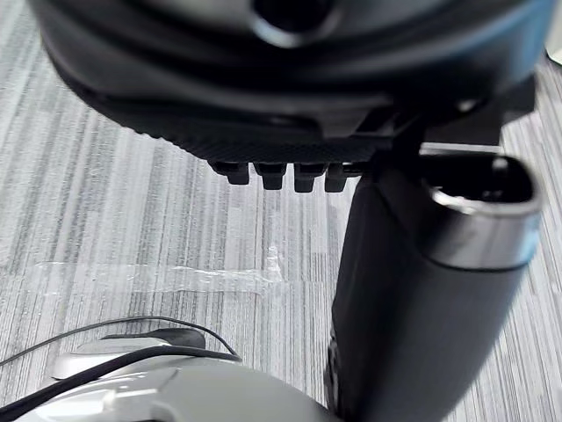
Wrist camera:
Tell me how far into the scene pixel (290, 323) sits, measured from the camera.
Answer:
roughly 64.3cm
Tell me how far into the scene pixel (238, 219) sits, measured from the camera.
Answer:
roughly 67.0cm
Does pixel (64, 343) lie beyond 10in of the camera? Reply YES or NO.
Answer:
YES
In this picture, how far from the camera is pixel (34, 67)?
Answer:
roughly 60.4cm
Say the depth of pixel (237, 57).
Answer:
roughly 4.0cm
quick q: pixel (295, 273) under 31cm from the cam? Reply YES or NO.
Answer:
NO
